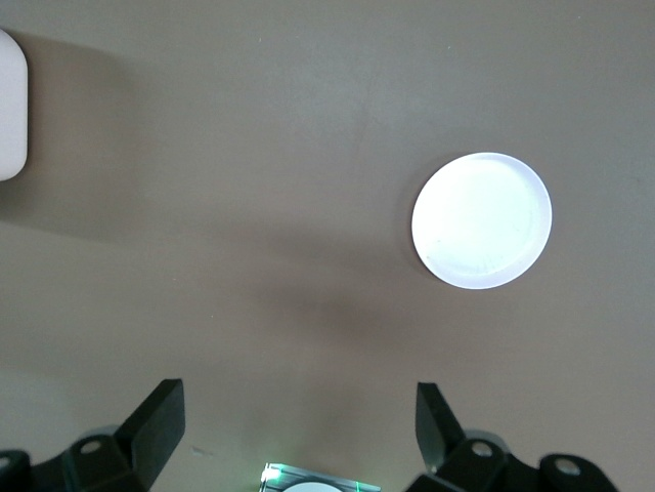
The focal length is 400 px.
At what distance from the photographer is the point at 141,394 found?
24.95 inches

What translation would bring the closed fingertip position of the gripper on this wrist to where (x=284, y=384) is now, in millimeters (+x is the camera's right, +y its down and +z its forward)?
(-61, 155, 454)

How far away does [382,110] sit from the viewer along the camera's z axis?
0.520 m

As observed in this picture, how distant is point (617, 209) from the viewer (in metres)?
0.536

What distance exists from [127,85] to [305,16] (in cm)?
25.4

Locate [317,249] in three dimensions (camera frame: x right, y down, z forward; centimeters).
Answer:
(-1.8, 0.3, 56.7)

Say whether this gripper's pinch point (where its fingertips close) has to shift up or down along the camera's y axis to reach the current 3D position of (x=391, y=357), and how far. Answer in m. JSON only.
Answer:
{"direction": "down", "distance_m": 0.106}

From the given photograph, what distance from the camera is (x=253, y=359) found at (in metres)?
0.610

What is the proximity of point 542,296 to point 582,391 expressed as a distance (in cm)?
17.1

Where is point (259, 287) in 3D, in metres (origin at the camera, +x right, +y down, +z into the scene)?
(-0.104, 0.059, 0.584)

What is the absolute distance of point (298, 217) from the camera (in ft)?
1.830

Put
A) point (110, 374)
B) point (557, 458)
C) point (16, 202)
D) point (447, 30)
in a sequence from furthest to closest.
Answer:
point (110, 374), point (16, 202), point (447, 30), point (557, 458)

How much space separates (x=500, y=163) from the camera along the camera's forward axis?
0.520 metres

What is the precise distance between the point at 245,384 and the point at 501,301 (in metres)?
0.410

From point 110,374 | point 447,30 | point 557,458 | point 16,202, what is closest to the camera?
point 557,458

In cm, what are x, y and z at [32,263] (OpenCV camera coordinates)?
(-44.9, 2.5, 59.1)

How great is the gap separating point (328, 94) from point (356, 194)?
0.136m

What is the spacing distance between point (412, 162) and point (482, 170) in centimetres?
9.3

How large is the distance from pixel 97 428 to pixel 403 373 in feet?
1.681

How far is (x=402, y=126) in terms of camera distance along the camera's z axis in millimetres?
524

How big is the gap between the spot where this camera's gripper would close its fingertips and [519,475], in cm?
8.6

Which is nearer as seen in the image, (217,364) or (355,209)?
(355,209)

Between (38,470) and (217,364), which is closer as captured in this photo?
(38,470)

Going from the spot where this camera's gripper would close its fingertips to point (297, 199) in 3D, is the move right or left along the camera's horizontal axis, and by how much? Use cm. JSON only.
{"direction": "left", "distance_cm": 3.5}

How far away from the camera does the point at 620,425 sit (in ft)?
2.001

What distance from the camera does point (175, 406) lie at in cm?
14.4

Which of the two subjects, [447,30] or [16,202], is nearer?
[447,30]
